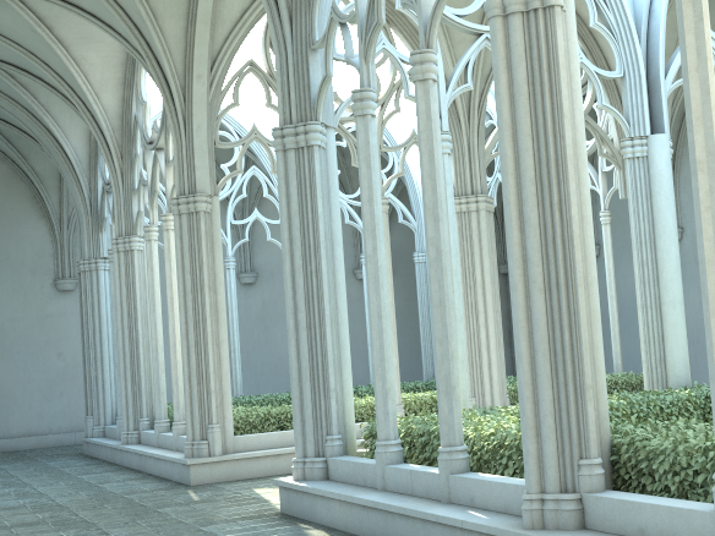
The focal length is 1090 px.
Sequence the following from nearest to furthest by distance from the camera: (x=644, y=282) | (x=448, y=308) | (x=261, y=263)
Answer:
(x=448, y=308) < (x=644, y=282) < (x=261, y=263)

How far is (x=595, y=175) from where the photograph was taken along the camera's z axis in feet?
69.2

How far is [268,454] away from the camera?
15578mm

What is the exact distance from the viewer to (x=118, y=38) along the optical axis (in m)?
16.6

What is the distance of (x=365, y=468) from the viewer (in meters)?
10.2

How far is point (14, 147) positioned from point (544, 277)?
21561 millimetres

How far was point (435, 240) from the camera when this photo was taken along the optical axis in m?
8.87

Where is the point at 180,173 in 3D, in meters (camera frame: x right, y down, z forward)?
(-2.53, -1.36, 15.93)

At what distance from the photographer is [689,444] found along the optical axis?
21.7ft

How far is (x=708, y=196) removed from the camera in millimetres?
5804

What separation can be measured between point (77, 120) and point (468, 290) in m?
9.75

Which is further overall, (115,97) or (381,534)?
(115,97)

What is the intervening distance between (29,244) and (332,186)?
17.5 m

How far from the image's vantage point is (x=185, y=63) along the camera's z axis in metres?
15.8

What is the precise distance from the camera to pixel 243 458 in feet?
50.6

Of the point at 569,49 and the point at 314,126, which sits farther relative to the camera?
the point at 314,126

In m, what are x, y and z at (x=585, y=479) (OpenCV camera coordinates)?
(1.48, 1.37, 6.93)

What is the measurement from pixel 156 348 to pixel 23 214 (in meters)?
10.4

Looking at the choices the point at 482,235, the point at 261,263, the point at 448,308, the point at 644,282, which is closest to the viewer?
the point at 448,308

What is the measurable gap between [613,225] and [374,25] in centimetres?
1852

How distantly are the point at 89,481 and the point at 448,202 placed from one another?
319 inches

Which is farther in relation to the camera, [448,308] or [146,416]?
[146,416]

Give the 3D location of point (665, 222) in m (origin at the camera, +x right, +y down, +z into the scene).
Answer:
(3.80, -0.57, 13.14)
